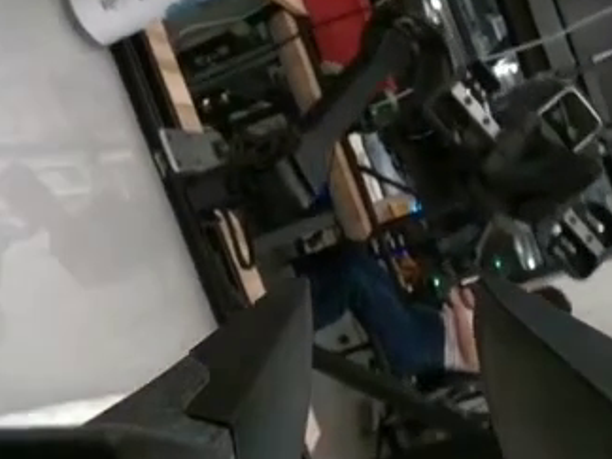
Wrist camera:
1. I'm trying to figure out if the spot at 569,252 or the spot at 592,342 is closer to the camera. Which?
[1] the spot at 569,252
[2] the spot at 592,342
2
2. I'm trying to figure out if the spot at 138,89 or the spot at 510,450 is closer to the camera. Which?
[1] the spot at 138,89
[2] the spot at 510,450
2
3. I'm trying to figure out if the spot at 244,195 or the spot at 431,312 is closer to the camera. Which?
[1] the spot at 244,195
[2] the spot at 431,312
1
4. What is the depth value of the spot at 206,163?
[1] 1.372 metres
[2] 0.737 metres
2
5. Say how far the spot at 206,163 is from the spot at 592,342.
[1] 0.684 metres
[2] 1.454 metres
1
